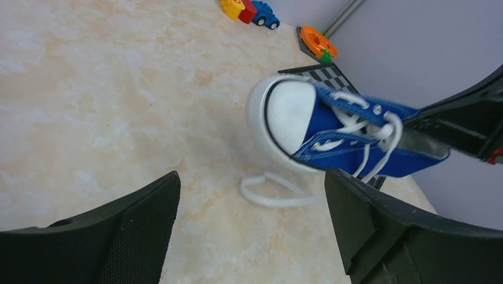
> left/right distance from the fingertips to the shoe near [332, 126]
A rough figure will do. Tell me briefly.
74 millimeters right, roughly.
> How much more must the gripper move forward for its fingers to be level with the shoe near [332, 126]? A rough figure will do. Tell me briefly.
Around 90 millimeters forward.
